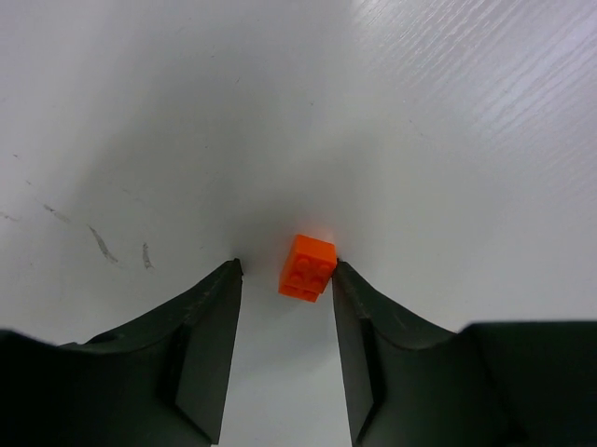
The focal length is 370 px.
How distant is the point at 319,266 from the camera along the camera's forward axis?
0.442 ft

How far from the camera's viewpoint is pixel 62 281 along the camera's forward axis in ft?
0.508

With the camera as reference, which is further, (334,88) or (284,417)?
(284,417)

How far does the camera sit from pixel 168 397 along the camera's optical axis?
0.070 metres

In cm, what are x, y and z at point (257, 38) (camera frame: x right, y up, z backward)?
(-1.3, 5.5, -10.7)

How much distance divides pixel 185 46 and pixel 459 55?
0.270 feet

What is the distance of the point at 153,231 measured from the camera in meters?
0.142

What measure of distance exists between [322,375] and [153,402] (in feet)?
0.439

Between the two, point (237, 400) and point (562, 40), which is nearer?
point (562, 40)

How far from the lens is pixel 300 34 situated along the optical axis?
0.351 ft

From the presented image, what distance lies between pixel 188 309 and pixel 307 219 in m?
0.060

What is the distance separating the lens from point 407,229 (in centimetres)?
14.0

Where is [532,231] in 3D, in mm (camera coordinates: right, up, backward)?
(89, -3, -140)

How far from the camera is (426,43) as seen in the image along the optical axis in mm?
108

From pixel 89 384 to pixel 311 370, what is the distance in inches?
5.76

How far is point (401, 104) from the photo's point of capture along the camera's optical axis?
0.382 feet

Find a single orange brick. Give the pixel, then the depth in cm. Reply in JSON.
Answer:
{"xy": [308, 266], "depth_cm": 13.4}

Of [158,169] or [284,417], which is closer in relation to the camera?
[158,169]
